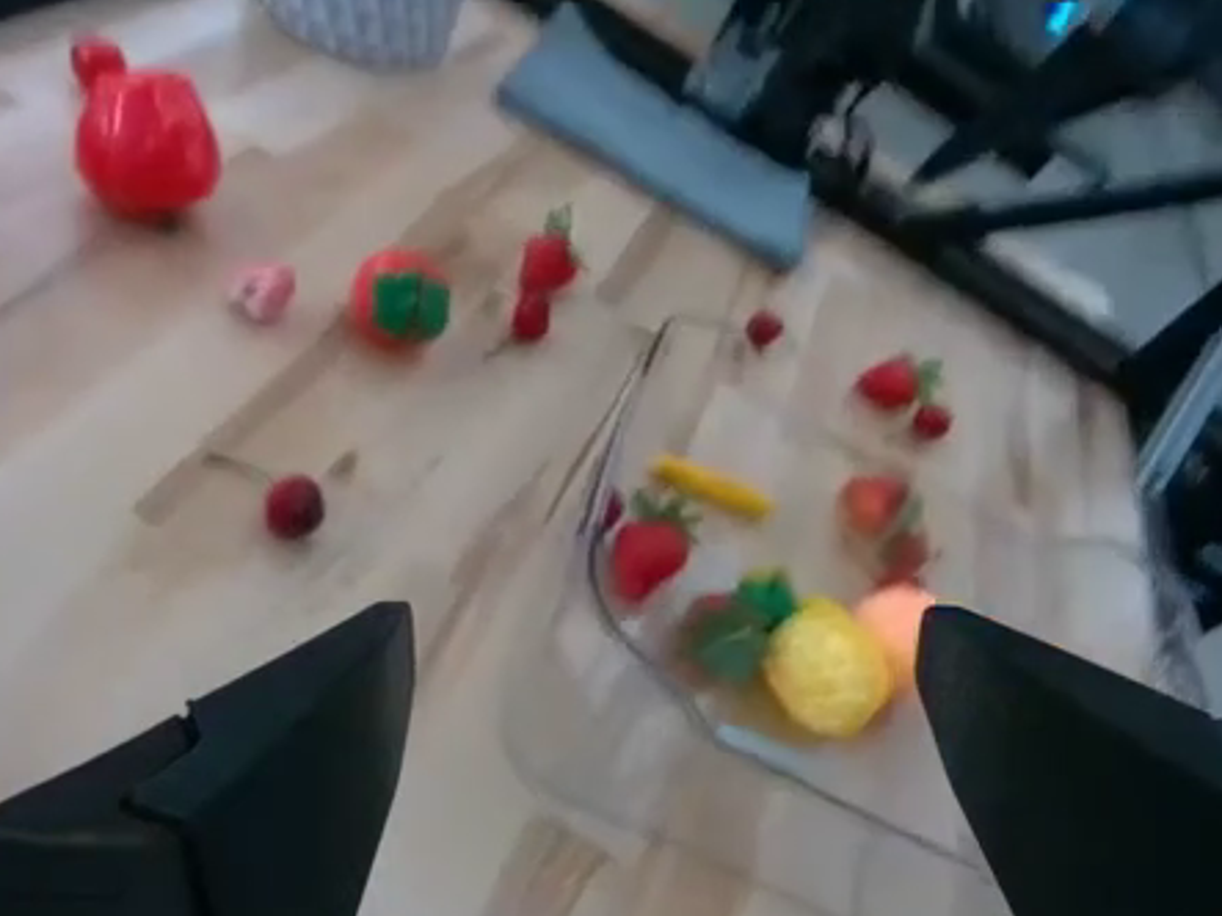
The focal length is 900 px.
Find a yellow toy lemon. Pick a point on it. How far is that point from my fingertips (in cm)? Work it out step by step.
Where the fingertips would meet: pixel (672, 643), depth ≈ 11.0 cm
Yellow toy lemon: pixel (831, 680), depth ≈ 36.5 cm
Ahead = object depth - fingertip depth = 36.5 - 11.0 = 25.5 cm
Right of the fingertips ≈ 8.9 cm
Down from the fingertips ≈ 6.0 cm
Straight-line distance = sqrt(ahead^2 + right^2 + down^2) = sqrt(25.5^2 + 8.9^2 + 6.0^2) = 27.7 cm
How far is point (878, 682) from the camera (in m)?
0.366
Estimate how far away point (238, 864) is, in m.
0.064
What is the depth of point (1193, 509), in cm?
76.7
